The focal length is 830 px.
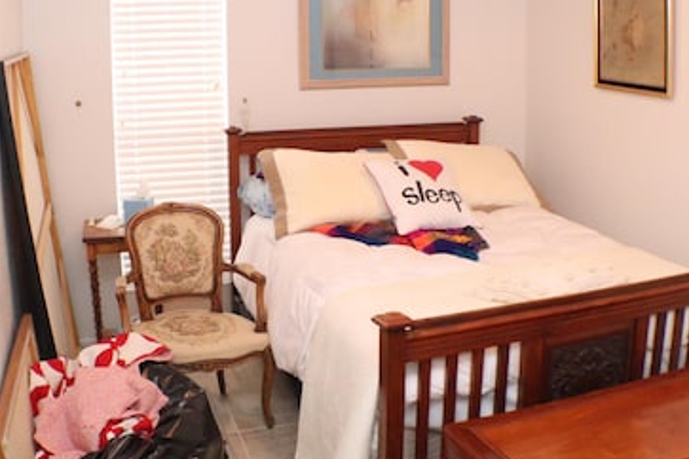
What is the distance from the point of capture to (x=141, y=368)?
314 centimetres

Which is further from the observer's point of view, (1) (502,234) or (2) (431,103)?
(2) (431,103)

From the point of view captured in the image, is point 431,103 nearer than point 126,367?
No

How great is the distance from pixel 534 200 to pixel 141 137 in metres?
2.04

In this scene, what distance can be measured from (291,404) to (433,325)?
1379 millimetres

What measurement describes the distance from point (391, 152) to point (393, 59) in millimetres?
565

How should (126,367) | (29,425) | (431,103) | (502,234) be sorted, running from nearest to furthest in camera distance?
(29,425) → (126,367) → (502,234) → (431,103)

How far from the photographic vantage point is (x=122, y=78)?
410 cm

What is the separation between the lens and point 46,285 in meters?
3.27

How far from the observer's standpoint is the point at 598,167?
4314mm

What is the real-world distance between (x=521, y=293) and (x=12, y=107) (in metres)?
1.84

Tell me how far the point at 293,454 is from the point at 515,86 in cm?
254

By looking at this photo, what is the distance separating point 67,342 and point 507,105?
2718mm

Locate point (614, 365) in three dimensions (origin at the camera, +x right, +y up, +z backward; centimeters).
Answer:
(91, -45, -287)

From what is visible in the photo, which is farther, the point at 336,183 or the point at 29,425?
the point at 336,183

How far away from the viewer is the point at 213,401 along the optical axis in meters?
3.79

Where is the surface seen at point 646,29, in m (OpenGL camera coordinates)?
(1.40, 0.93, -3.85)

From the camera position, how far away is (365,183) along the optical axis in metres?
3.99

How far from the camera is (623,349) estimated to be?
2.87 metres

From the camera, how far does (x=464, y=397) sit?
8.97ft

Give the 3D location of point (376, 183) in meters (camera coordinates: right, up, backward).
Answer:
(0.15, 0.22, -3.95)

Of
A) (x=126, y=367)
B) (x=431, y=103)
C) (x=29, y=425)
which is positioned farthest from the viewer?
(x=431, y=103)

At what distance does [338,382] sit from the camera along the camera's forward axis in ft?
9.27
